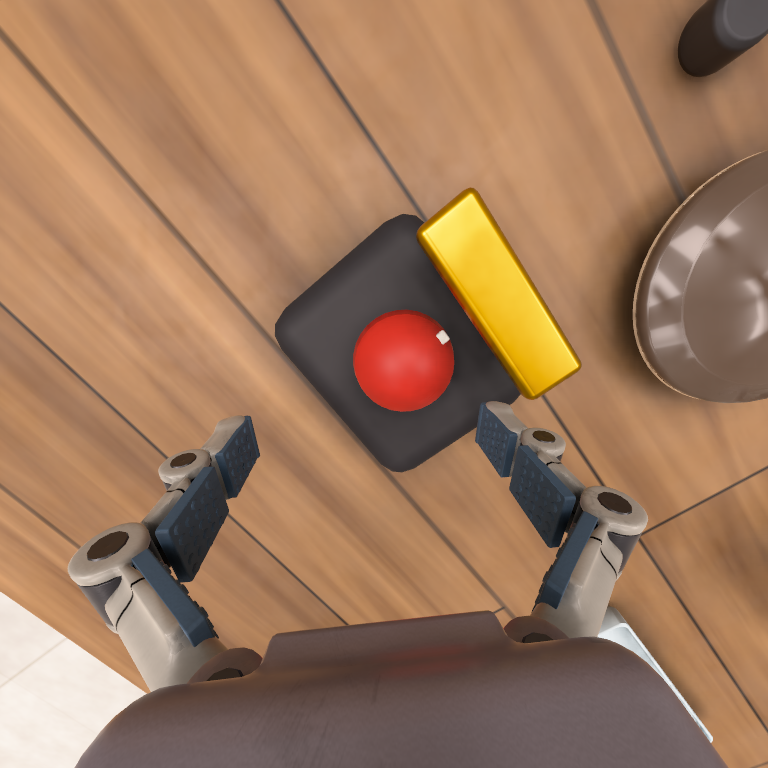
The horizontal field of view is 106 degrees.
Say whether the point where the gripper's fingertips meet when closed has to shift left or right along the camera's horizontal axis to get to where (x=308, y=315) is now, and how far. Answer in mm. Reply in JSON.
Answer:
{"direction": "left", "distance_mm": 33}

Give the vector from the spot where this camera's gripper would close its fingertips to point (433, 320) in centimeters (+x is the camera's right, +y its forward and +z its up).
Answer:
(3.3, 1.0, 5.4)

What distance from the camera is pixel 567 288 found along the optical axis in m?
0.189

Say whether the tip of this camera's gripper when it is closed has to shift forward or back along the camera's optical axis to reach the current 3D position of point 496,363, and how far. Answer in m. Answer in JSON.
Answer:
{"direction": "forward", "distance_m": 0.020}

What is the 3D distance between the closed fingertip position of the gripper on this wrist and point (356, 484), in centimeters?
11.1

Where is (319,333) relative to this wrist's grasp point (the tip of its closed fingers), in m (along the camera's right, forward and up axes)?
(-0.028, 0.016, 0.048)

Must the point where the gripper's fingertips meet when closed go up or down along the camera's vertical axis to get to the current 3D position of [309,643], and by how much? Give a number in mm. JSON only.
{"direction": "down", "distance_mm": 20}

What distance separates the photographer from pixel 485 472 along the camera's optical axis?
22.6 cm

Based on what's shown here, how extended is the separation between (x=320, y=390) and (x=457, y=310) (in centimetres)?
9.0

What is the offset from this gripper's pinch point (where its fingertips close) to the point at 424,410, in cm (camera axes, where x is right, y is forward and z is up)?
(3.0, 2.7, 0.6)

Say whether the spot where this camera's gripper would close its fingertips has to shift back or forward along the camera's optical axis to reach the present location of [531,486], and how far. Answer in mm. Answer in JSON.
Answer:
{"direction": "back", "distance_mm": 39}

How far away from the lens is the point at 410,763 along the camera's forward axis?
0.102 ft

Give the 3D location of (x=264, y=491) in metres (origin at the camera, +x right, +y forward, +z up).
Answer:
(-0.098, 0.233, -0.088)

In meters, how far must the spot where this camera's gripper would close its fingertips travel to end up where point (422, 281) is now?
0.079

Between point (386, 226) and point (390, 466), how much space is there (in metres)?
0.137

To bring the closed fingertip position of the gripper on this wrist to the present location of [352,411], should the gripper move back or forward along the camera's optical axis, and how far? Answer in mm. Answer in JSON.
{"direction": "forward", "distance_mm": 29}

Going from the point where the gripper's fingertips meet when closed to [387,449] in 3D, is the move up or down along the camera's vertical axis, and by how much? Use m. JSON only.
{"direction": "down", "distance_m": 0.019}

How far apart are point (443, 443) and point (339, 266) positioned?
0.117m

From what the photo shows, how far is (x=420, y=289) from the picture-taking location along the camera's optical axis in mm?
148

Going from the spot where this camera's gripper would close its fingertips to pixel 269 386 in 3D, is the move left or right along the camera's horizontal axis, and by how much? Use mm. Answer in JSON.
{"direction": "left", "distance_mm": 77}
